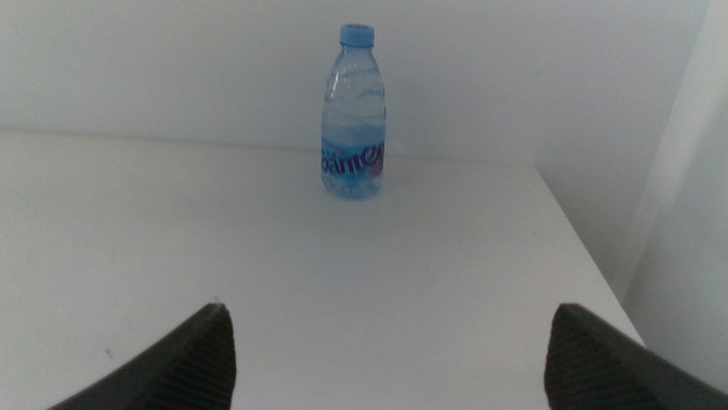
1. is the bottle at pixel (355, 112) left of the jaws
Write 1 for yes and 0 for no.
1
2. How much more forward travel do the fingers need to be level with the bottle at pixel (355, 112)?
39.7 centimeters.
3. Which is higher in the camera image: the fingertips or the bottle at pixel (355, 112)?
The bottle at pixel (355, 112).
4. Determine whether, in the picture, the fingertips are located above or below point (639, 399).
Above.
